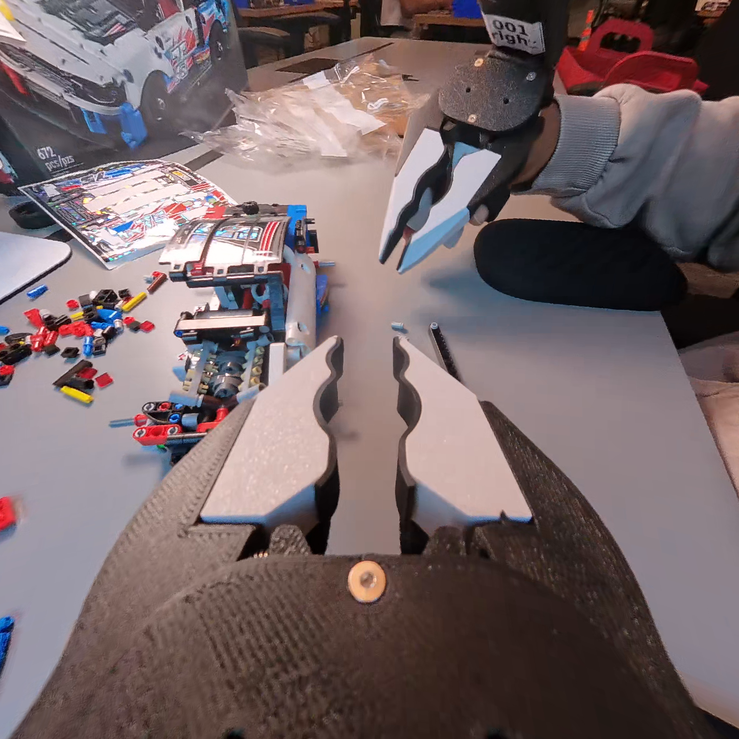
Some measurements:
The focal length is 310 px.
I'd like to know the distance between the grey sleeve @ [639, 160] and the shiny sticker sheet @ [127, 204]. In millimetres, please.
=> 503mm
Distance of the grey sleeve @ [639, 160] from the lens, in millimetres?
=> 257mm
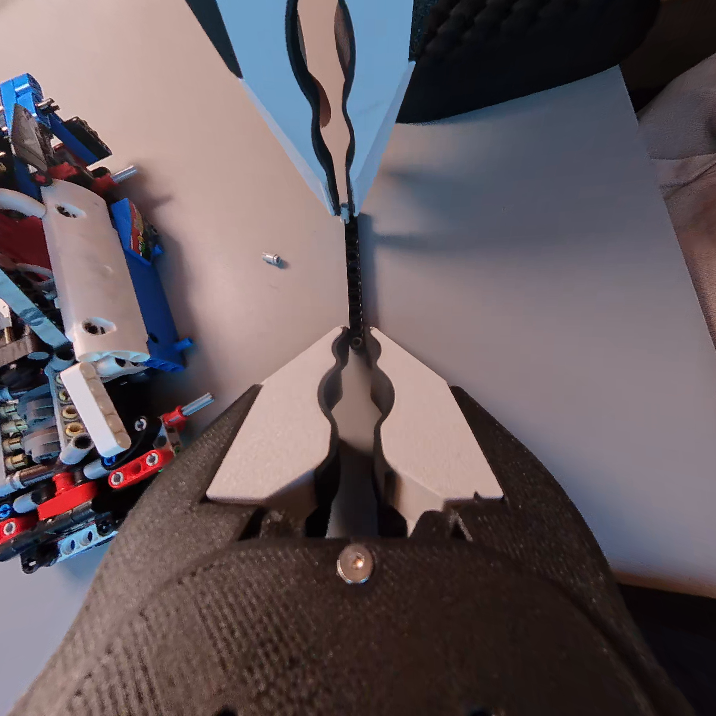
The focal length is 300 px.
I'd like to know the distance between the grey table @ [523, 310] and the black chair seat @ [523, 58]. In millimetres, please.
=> 146mm
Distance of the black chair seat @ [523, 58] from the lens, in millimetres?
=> 169mm
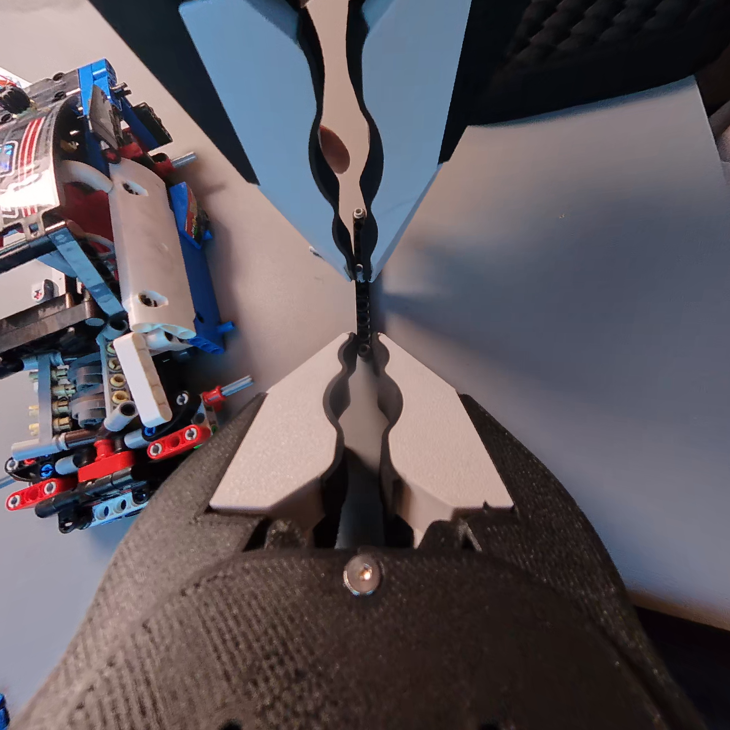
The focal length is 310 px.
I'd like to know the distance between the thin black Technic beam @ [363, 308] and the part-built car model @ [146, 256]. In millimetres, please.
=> 100mm
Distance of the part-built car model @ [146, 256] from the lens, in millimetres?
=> 136mm
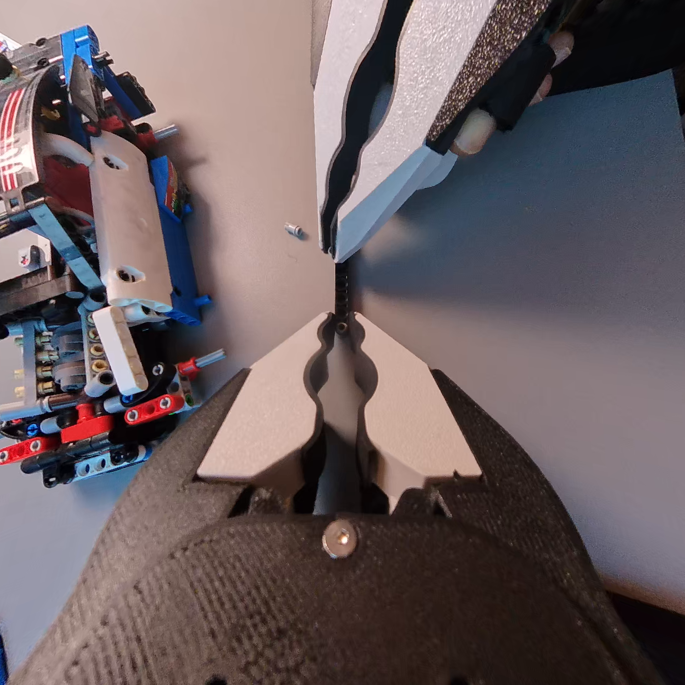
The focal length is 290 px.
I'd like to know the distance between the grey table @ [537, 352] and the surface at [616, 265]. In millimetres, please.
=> 62mm
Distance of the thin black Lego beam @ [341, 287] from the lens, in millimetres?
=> 155mm
